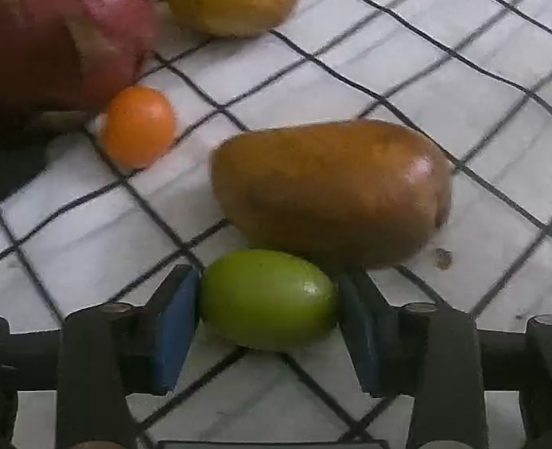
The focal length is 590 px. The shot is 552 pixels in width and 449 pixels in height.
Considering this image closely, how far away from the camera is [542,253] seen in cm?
18.5

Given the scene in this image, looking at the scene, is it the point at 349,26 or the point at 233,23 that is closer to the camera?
the point at 233,23

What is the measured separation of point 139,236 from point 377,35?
0.442ft

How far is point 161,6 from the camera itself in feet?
0.87

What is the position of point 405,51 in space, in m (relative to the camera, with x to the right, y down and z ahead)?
(0.055, -0.072, 0.239)

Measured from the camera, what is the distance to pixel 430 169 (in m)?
0.17

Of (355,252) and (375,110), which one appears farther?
(375,110)

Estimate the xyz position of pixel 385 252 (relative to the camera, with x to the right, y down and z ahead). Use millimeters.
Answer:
(31, 8, 169)

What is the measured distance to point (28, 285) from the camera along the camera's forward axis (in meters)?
0.19

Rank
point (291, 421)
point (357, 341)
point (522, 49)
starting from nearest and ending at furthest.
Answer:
point (357, 341), point (291, 421), point (522, 49)

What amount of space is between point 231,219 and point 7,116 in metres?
0.09

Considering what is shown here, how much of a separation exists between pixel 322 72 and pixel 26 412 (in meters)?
0.17

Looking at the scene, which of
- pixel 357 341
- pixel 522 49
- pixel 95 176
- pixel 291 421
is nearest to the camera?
pixel 357 341

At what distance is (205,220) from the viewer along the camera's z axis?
19.9 cm

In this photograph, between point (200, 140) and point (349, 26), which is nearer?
point (200, 140)

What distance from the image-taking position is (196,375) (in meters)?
0.17

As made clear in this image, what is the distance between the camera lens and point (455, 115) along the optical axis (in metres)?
0.22

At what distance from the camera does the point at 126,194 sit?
0.677 feet

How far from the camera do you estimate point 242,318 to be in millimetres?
146

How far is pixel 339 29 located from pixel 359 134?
0.10 m

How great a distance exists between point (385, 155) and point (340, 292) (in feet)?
0.14

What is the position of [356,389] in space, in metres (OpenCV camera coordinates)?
(0.023, 0.048, 0.166)

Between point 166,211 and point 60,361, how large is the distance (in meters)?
0.12
